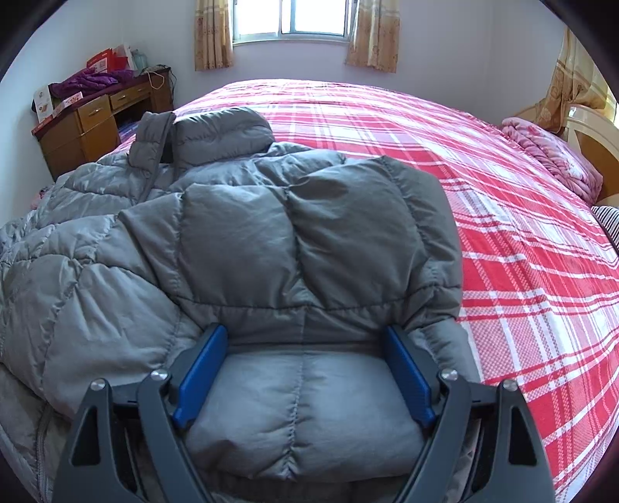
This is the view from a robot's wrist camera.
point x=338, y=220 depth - 12.3 centimetres.
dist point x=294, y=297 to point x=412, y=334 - 6.2 centimetres.
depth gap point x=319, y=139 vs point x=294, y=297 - 19.4 centimetres.
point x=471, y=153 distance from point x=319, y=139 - 34.2 centimetres.
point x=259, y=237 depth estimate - 12.0 centimetres.
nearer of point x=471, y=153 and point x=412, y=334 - Point x=412, y=334.
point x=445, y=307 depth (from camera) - 10.7 centimetres.
